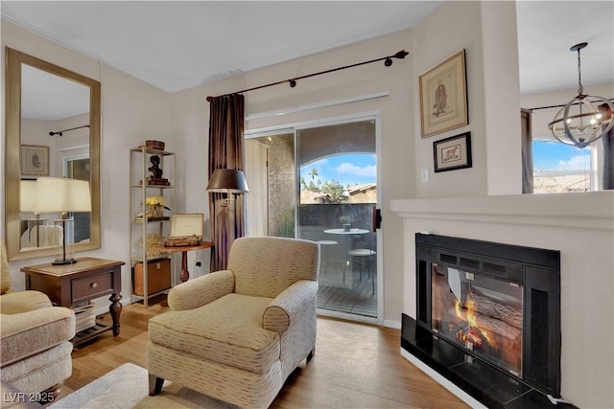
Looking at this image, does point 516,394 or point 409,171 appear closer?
point 516,394

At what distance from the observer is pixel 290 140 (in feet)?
9.59

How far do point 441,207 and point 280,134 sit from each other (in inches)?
75.2

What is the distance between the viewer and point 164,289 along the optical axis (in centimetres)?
316

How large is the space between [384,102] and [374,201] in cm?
94

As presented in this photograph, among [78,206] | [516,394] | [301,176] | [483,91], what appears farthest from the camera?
[301,176]

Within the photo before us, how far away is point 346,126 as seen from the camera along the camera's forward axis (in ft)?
8.67

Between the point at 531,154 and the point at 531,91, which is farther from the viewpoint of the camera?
the point at 531,91

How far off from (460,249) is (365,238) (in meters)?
1.01

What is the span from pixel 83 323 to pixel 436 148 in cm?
332

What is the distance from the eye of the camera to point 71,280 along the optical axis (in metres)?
1.95

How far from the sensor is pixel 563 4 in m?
1.91

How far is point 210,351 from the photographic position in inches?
53.2

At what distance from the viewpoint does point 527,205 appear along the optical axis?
51.1 inches

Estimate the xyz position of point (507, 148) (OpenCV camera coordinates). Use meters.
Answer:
(1.34, -0.37, 1.73)

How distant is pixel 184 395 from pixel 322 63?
9.66 feet

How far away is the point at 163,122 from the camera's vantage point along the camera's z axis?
11.2 ft

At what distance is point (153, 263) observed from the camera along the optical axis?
304 centimetres

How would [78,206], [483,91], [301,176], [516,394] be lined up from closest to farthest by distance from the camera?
[516,394]
[483,91]
[78,206]
[301,176]

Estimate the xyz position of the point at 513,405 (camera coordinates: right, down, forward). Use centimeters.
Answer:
(101, 99, 127)

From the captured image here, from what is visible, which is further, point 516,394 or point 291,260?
point 291,260

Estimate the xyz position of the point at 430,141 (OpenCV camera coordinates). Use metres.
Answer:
(1.01, -0.52, 2.13)

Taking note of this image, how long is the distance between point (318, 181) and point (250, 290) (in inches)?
52.1
